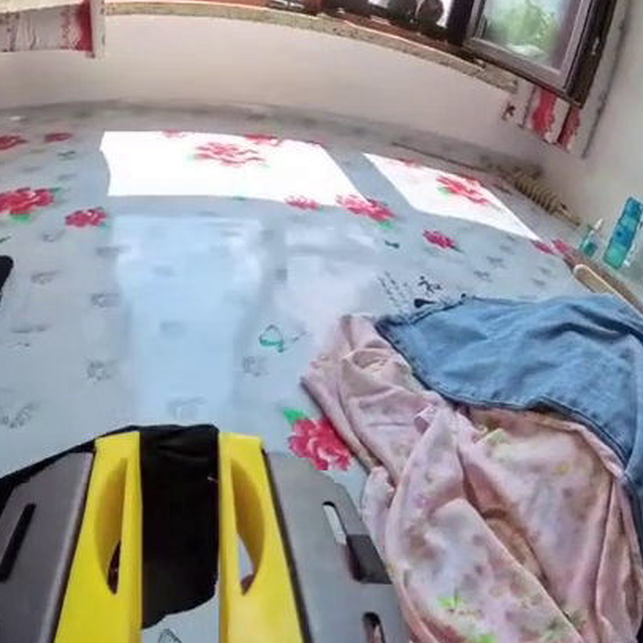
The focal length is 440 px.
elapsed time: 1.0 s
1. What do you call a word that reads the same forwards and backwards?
A palindrome
2. What's nearer the camera in this picture, point column 331, row 176 or point column 238, row 208?
point column 238, row 208
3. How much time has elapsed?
1.0 s
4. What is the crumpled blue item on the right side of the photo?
It is a piece of blue fabric that looks like denim clothing.
5. Is it point column 243, row 398 or the pink garment at pixel column 506, row 607 that's farther from the camera?
point column 243, row 398
6. What distance separates point column 434, row 255 from the camera? Give it in cm.
98.8 centimeters
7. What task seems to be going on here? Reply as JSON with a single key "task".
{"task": "handling clothes on a flat surface"}
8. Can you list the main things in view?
Gripper, pink floral cloth, blue denim cloth, black cloth, flower-patterned surface, open window, blue bottle
